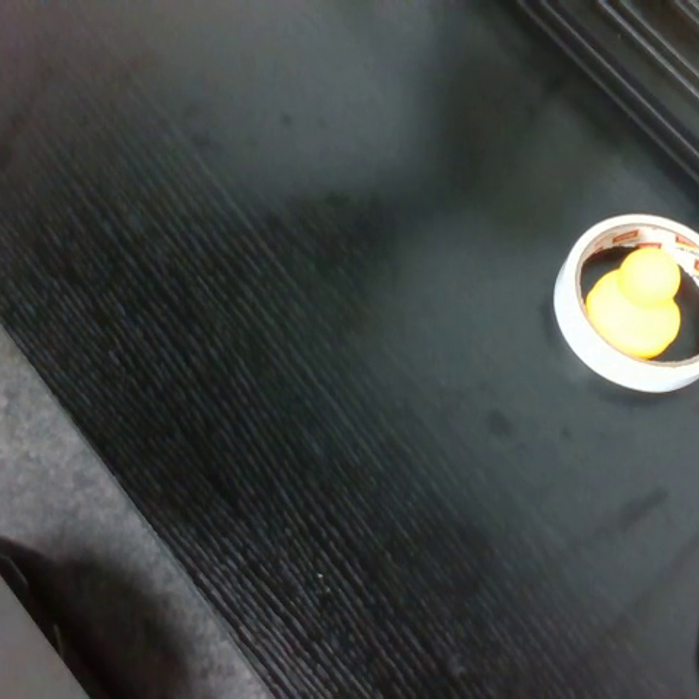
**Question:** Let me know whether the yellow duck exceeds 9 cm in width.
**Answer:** no

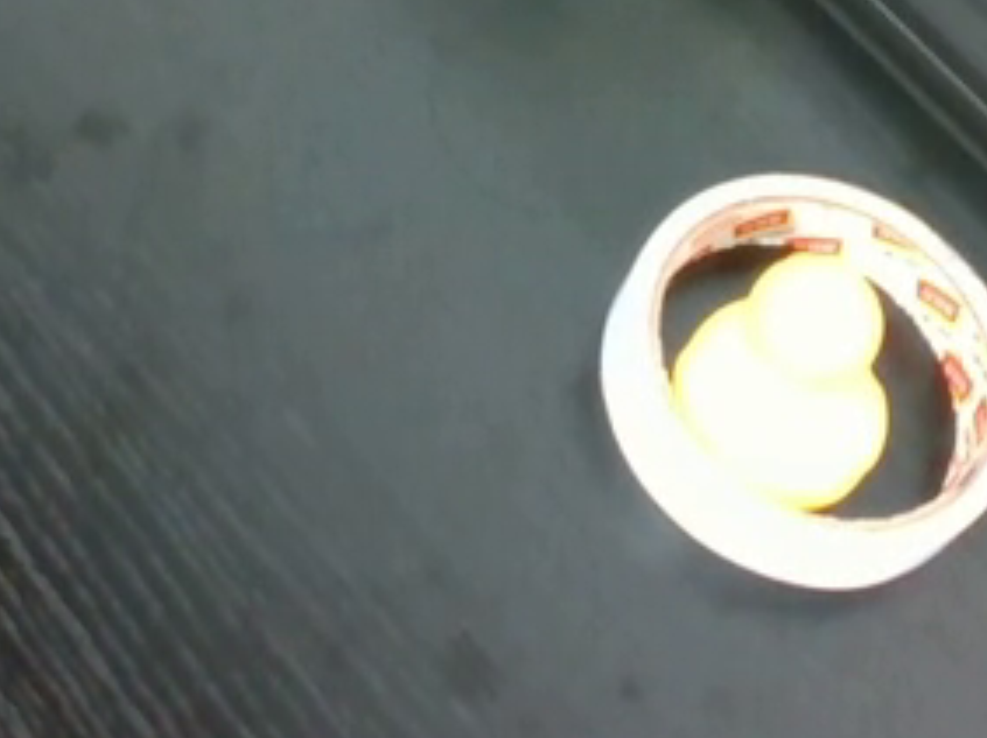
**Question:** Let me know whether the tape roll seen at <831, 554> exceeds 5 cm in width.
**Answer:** yes

